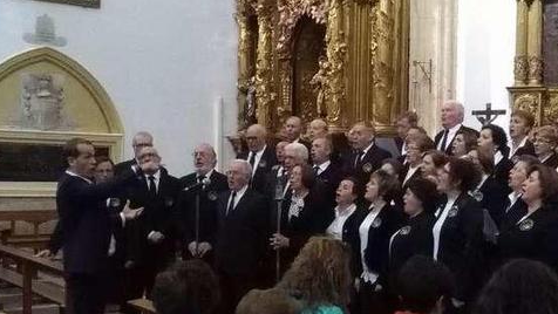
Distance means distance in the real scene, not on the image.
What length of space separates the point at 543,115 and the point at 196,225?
214 inches

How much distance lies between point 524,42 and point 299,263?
7.66 meters

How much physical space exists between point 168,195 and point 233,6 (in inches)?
314

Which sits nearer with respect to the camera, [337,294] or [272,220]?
[337,294]

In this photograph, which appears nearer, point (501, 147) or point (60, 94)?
point (501, 147)

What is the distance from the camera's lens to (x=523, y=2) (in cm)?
1040

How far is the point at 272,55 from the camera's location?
13.9 metres

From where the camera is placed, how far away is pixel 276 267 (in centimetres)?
638

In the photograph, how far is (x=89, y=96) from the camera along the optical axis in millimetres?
13241

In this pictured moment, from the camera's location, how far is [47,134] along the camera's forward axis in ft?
42.3

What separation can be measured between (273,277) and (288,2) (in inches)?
304

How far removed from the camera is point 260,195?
626cm

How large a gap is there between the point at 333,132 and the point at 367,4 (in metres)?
1.89

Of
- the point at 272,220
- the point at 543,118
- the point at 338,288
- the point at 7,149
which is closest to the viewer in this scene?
the point at 338,288

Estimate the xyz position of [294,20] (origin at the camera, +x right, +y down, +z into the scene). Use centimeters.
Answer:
(26, -217, 1331)

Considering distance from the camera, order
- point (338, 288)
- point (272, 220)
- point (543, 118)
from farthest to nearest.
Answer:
point (543, 118) → point (272, 220) → point (338, 288)

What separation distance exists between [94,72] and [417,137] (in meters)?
8.01

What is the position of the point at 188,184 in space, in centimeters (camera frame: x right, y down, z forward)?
(-76, 23, 700)

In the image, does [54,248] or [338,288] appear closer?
[338,288]

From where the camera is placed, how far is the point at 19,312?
305 inches

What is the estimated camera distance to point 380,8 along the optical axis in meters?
11.0

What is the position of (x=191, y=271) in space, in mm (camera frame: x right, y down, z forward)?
(-321, 423, 3065)

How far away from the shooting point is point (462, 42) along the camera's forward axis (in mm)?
10641
